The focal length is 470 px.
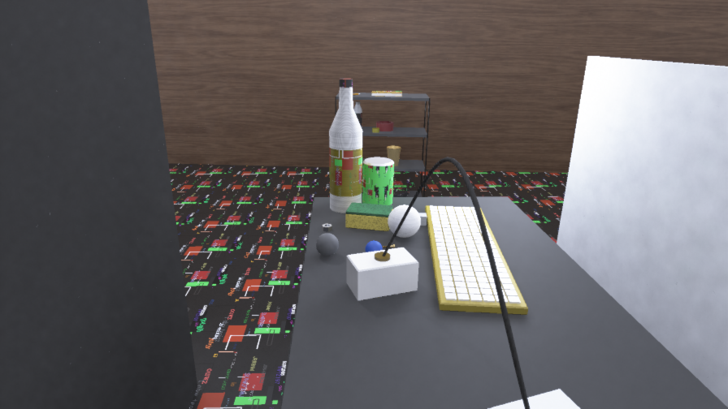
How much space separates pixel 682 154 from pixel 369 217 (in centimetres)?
58.1

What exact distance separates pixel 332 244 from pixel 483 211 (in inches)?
17.11

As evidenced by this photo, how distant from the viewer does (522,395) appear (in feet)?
1.290

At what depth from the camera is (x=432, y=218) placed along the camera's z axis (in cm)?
102.1

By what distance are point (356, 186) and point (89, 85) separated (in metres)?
0.555

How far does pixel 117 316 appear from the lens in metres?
0.894

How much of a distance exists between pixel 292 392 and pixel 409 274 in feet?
0.907

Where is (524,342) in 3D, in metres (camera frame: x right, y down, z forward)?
(0.218, 0.187, 0.637)

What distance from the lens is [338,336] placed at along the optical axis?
643mm

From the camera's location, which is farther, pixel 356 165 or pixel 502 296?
pixel 356 165

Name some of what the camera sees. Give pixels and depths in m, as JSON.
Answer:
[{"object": "ball", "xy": [327, 244], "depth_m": 0.854}, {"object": "sponge", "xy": [368, 217], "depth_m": 0.989}, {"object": "can", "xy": [378, 181], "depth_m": 1.100}]

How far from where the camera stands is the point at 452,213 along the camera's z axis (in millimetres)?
1051

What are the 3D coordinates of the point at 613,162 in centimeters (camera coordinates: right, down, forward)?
(54.3, -9.1, 102.2)

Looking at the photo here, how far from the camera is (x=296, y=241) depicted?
7.846ft

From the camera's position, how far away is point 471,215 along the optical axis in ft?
3.421

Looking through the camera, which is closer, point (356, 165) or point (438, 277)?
point (438, 277)

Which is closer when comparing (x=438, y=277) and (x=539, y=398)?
(x=539, y=398)

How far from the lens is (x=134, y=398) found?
966 mm
